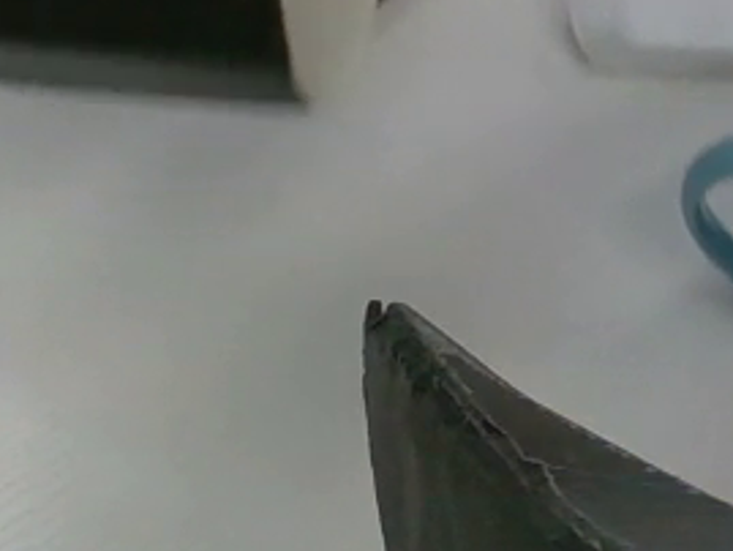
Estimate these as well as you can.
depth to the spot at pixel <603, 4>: 18.0in
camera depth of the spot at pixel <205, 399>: 15.0in
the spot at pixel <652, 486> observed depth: 3.7in
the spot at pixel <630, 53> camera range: 18.0in
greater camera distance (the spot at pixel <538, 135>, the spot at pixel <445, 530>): the spot at pixel <538, 135>
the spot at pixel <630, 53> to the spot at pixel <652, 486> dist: 15.2in
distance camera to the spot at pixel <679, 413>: 16.4in
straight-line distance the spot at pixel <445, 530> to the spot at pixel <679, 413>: 12.7in
